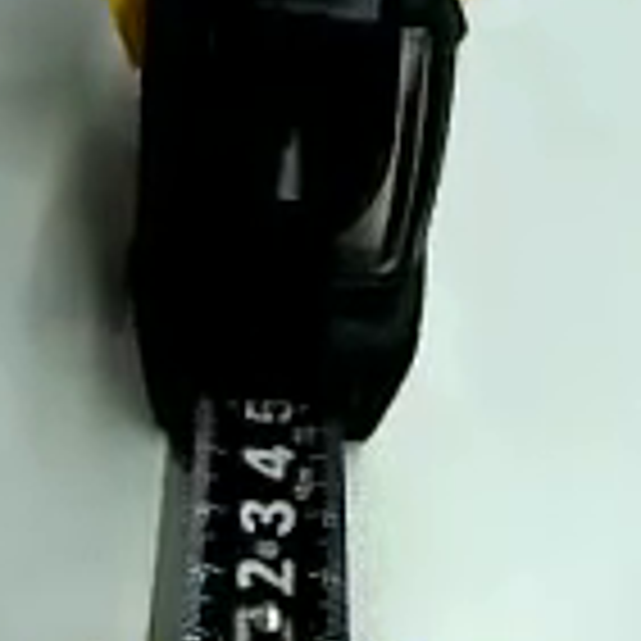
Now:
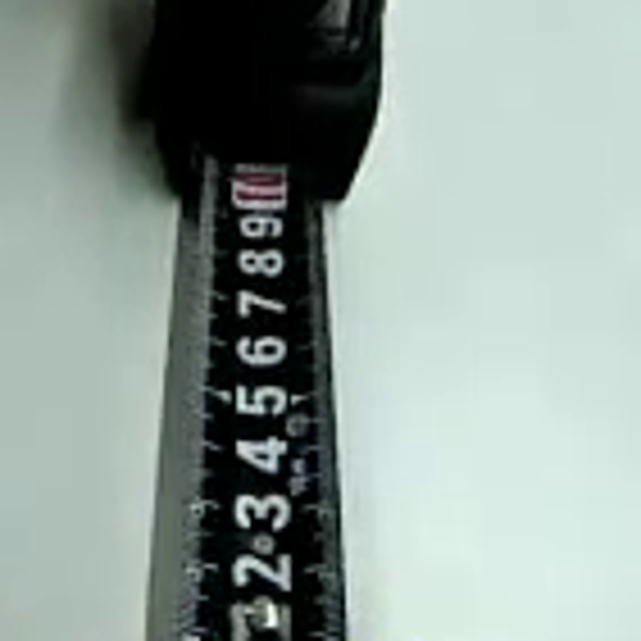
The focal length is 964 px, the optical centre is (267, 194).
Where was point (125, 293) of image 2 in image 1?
[107, 548]
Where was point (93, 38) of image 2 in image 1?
[78, 175]
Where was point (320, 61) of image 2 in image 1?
[349, 290]
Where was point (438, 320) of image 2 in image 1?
[483, 586]
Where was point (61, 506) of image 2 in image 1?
out of view
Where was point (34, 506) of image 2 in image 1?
out of view
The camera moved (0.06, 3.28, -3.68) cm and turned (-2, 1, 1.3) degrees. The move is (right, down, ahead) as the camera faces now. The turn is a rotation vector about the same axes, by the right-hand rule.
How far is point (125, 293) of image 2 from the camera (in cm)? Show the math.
Same point in image 1: (107, 548)
Lens distortion: too large to triangulate
Estimated depth ≈ 18.2 cm
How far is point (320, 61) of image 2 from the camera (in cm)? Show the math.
Same point in image 1: (349, 290)
Lens distortion: small
With the camera's turn undone = (349, 290) rotated by (2, -1, -1.3) degrees = (334, 254)
Parallax in y = 254 - 61 = 193 px
Pixels from centre = 254 - 194 = 60 px
Depth = (focal length · move down - pixels from centre · move ahead) / parallax = (964 · 3.28 - 60 · (-3.68)) / 193 = (3161.92 - (-220.8)) / 193 = 3382.72 / 193 = 17.5 cm
